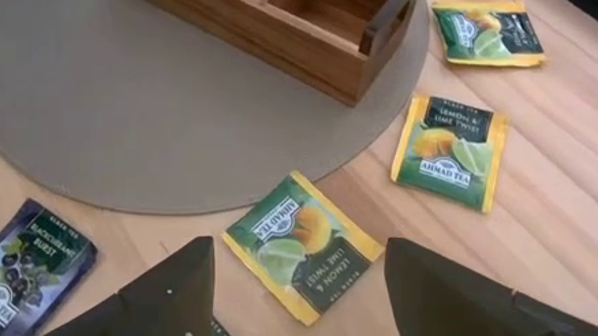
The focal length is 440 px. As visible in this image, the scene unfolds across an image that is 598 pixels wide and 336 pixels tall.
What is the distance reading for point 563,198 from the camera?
0.294 metres

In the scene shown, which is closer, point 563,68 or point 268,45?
point 268,45

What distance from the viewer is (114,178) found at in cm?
28.6

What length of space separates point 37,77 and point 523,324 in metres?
0.358

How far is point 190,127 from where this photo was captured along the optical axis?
30.7cm

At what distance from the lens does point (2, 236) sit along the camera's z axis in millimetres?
262

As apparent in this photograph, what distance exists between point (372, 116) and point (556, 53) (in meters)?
0.157

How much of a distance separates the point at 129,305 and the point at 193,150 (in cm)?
23.8

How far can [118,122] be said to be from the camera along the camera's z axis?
12.08 inches

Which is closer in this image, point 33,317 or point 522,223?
point 33,317

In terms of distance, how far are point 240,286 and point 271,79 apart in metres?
0.153

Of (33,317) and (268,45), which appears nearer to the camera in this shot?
(33,317)

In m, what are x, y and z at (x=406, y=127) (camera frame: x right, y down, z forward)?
(0.073, -0.027, 0.312)

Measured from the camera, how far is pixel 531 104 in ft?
1.078

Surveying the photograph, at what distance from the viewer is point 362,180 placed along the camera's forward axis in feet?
0.963

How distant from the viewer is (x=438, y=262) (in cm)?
9.0

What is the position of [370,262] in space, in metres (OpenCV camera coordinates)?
(0.042, 0.056, 0.265)

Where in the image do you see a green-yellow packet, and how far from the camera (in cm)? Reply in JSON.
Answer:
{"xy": [301, 246], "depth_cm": 26.7}
